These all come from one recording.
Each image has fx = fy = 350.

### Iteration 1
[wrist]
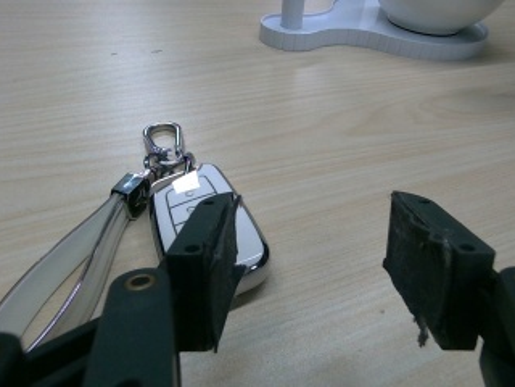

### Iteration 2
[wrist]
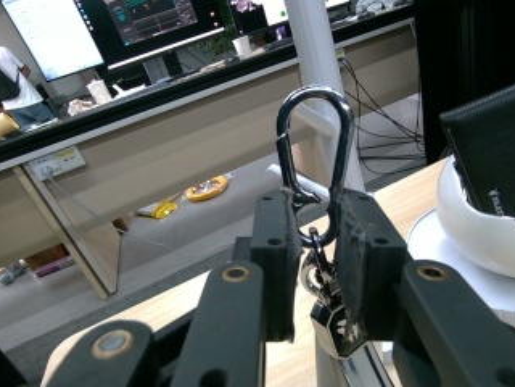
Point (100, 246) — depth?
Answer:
Approximately 175.3 centimeters.
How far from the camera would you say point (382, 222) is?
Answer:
Depth: 8.5 centimeters.
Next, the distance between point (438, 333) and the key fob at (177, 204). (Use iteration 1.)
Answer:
Best guess: 11.3 centimeters.
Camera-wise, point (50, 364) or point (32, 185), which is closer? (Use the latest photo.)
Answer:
The nearer one is point (50, 364).
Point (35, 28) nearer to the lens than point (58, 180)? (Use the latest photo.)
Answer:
No.
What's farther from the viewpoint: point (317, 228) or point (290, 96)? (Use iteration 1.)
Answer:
Point (290, 96) is deeper.
